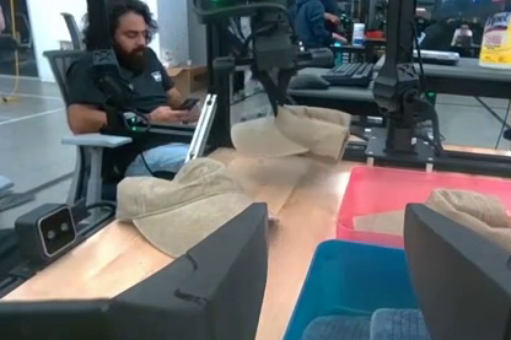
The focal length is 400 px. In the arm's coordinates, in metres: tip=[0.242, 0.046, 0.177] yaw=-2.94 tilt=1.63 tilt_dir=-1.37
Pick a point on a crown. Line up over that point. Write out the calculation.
Crown: at (159, 193)
Spot straight below the gripper: below the picture
Gap right in the picture ≈ -0.183 m
Gap up in the picture ≈ 0.359 m
Picture right, in the arm's axes = (cos(yaw), sin(yaw)) = (cos(-2.94), sin(-2.94)) = (-0.980, -0.200)
Picture up, in the arm's axes = (-sin(yaw), cos(yaw)) = (0.200, -0.980)
Move = gap right × picture right + gap up × picture up = -0.183 × (-0.980, -0.200) + 0.359 × (0.200, -0.980) = (0.251, -0.315) m
New position = tip + move = (0.242, 0.046) + (0.251, -0.315) = (0.493, -0.269) m
Length of the move = √(0.251² + (-0.315)²) = 0.403 m
Lined up before the move (within 0.02 m)? 0.403 ≥ 0.02, so no
